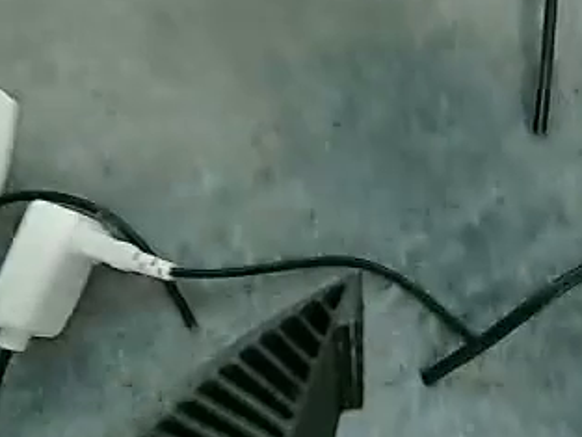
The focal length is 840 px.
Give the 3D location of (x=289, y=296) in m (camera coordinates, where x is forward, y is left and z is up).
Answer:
(0.318, 0.001, -0.029)

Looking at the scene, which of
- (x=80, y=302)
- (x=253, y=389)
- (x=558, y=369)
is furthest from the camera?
(x=80, y=302)

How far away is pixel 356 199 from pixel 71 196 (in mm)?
116

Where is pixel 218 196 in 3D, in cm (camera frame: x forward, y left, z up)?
(33.4, 2.8, 0.9)

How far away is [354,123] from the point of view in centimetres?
32.3

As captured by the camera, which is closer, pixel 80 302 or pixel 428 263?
pixel 428 263

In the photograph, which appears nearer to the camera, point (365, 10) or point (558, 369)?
point (558, 369)

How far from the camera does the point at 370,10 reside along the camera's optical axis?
32.9cm

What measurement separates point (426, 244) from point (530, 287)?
1.60 inches

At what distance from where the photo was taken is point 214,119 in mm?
341

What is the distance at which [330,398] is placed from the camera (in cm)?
11.7

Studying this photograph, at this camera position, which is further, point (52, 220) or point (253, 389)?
point (52, 220)

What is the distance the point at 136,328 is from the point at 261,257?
0.055 m

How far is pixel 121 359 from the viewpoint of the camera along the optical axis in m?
0.333

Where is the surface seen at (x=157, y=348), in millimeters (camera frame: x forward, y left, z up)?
(330, 50, -49)

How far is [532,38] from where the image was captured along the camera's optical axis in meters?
0.309

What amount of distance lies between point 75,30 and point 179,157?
0.077 meters

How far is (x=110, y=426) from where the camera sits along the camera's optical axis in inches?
12.97

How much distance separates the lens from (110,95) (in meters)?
0.357

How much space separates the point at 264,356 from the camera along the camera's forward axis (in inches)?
4.33

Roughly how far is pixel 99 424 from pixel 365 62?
170 mm

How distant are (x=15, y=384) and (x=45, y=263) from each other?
5.5 cm

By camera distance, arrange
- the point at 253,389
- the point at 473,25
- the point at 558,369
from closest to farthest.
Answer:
the point at 253,389 → the point at 558,369 → the point at 473,25
